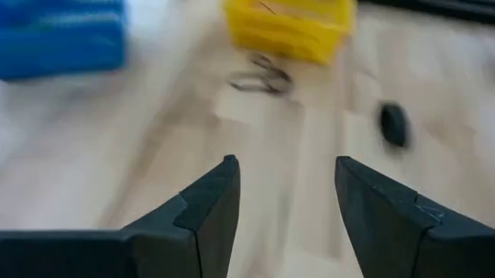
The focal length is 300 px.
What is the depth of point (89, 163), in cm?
24.3
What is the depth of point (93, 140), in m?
0.259
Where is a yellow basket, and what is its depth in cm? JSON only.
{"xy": [276, 20], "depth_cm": 33.5}
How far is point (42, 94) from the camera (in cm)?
29.1
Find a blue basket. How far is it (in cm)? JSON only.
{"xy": [26, 36], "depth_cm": 26.5}
